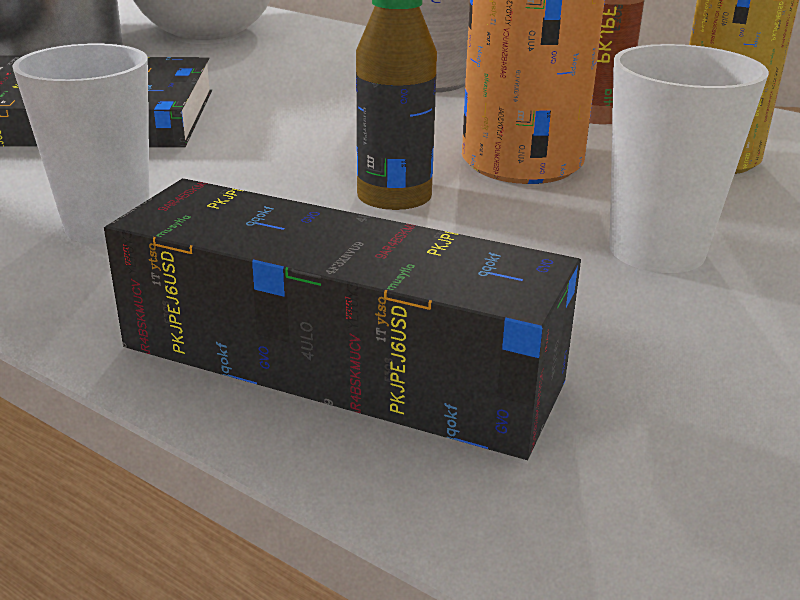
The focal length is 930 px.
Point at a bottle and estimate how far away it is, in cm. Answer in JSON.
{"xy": [395, 107], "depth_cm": 55.4}
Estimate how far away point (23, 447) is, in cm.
168.0
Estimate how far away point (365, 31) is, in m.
0.551
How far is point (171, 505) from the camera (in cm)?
155.8
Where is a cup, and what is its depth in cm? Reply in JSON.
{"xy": [89, 130], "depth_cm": 49.9}
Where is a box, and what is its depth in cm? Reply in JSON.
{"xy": [349, 310], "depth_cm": 38.1}
